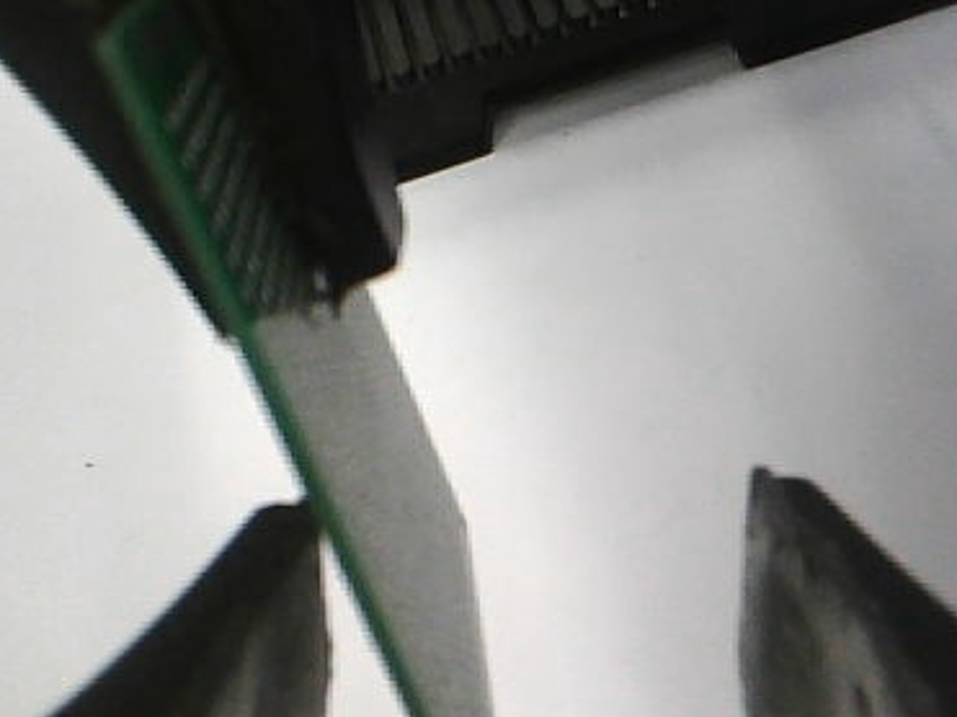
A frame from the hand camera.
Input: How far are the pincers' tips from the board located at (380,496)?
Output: roughly 1.8 cm
